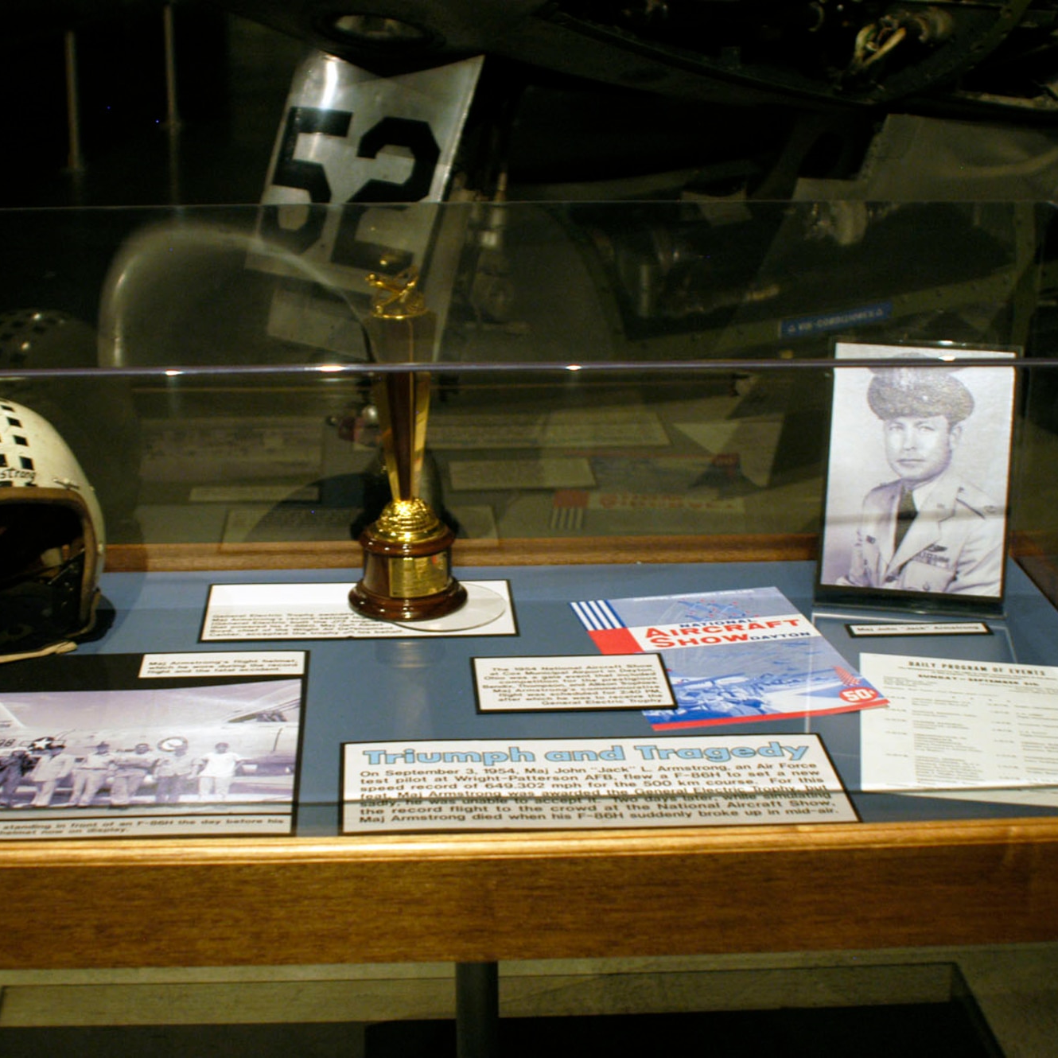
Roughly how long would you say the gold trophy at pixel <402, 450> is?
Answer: 1.2 ft.
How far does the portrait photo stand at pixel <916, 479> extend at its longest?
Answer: 0.9 ft.
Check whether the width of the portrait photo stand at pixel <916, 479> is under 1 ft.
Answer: Yep.
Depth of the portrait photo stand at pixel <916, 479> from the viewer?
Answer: 5.5 ft.
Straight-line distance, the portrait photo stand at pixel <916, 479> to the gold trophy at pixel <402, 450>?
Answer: 1.8 ft.
